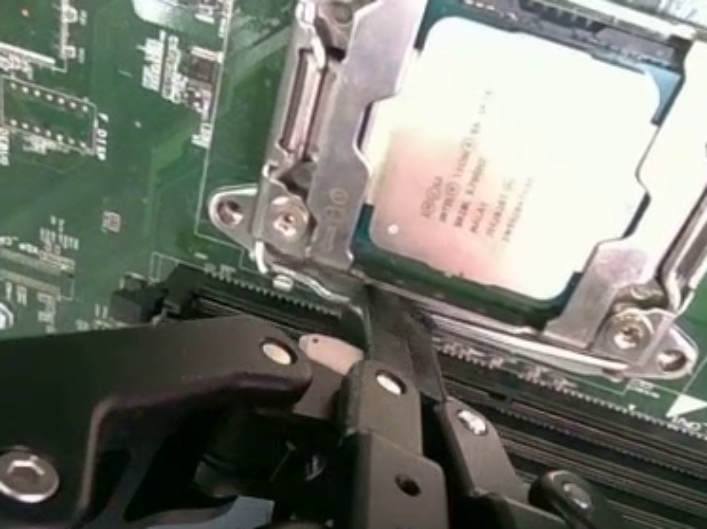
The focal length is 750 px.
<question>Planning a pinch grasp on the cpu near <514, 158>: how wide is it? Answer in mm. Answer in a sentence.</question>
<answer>The estimated width of the cpu near <514, 158> is 46 mm.</answer>
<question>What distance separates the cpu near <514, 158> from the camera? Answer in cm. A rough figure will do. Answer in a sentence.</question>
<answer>The z-distance from the camera to the cpu near <514, 158> is 13 cm.</answer>
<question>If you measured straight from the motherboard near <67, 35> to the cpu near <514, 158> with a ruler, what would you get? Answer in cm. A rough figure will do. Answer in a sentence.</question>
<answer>In the real scene, the motherboard near <67, 35> and the cpu near <514, 158> are separated by 9 cm, point to point.</answer>
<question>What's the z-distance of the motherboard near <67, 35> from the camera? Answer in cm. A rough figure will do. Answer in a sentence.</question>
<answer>Along the camera's viewing axis, the motherboard near <67, 35> is 14 cm out.</answer>
